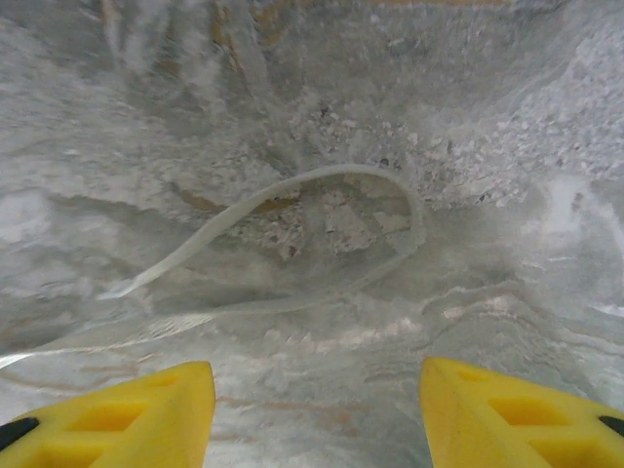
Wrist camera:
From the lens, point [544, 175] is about 10.8 centimeters away.
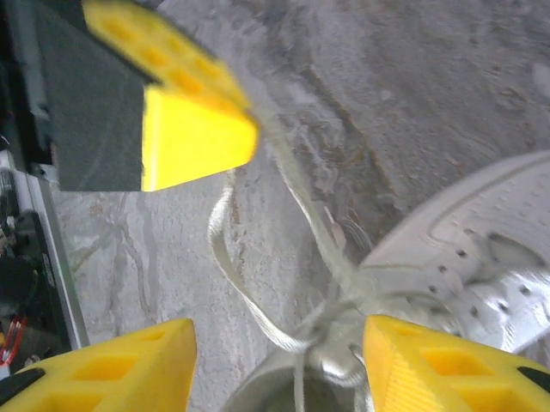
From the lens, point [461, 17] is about 29.4 centimeters away.
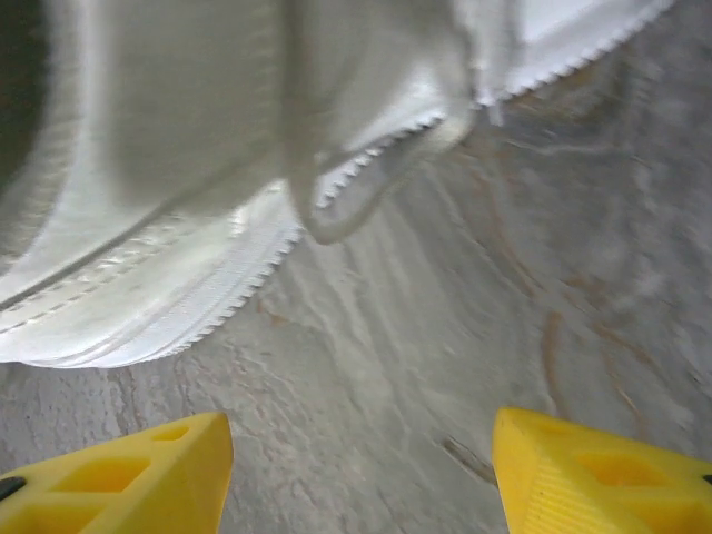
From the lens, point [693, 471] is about 6.4 centimeters away.
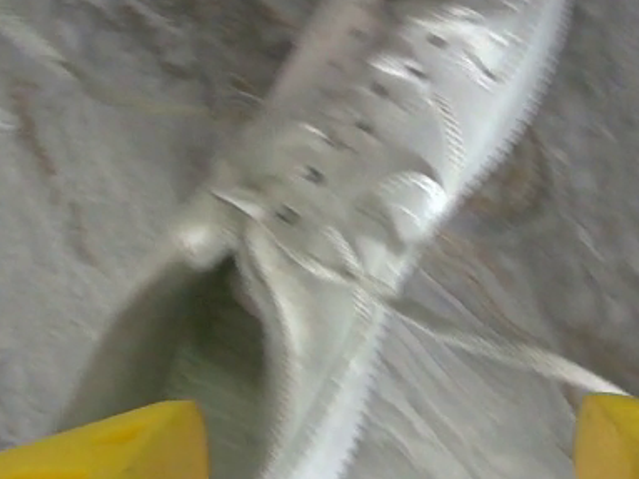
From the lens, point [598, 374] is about 23.5 centimeters away.
